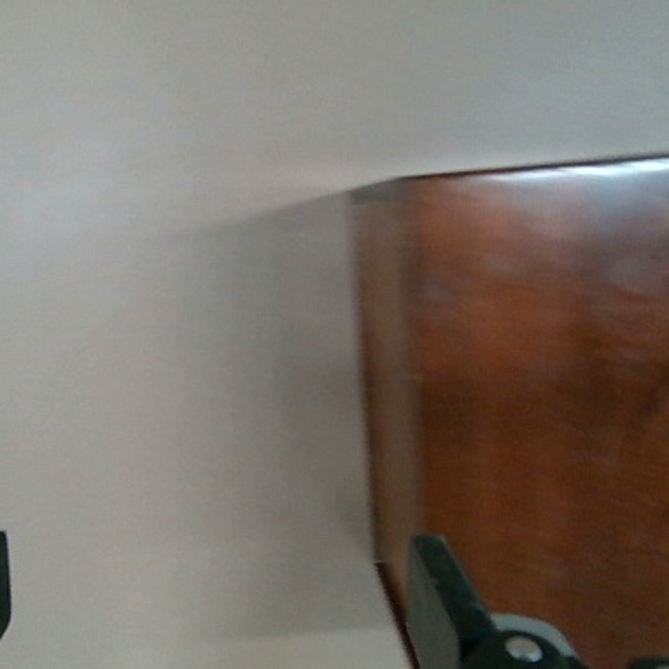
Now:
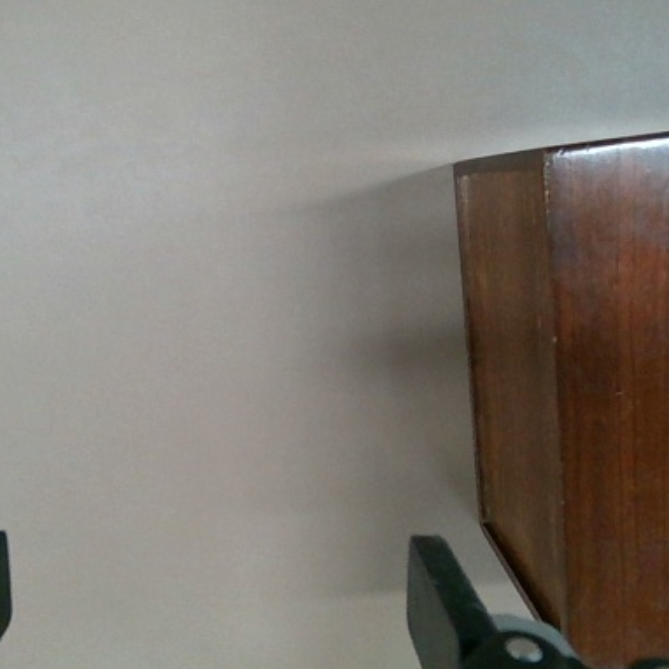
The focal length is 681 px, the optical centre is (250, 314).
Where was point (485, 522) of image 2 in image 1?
[378, 562]
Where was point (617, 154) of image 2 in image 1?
[477, 187]
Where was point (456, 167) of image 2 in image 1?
[350, 194]
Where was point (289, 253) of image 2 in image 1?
[180, 277]
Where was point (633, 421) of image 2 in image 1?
[496, 465]
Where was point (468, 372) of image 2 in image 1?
[362, 405]
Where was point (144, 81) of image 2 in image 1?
[32, 94]
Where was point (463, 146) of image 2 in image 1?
[359, 174]
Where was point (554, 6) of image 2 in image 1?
[452, 36]
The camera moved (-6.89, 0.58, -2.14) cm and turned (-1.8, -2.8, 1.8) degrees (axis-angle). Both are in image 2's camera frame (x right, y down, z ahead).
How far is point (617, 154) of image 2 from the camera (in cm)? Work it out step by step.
Same point in image 1: (477, 187)
Lens distortion: small
Without the rotation = (477, 187) rotated by (1.8, 2.8, -1.8) degrees = (512, 154)
Disparity in x = 512 - 617 = -105 px
Pixels from centre = 512 - 250 = 262 px
Depth = (focal length * move right - pixels from centre * move ahead) / disparity = (681 * (-6.89) - 262 * (-2.14)) / (-105) = (-4692.09 - (-560.68)) / (-105) = -4131.41 / (-105) = 39.3 cm
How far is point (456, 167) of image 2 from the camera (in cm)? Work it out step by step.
Same point in image 1: (350, 194)
Lens distortion: small
Without the rotation = (350, 194) rotated by (1.8, 2.8, -1.8) degrees = (381, 167)
Disparity in x = 381 - 456 = -75 px
Pixels from centre = 381 - 250 = 131 px
Depth = (focal length * move right - pixels from centre * move ahead) / disparity = (681 * (-6.89) - 131 * (-2.14)) / (-75) = (-4692.09 - (-280.34)) / (-75) = -4411.75 / (-75) = 58.8 cm
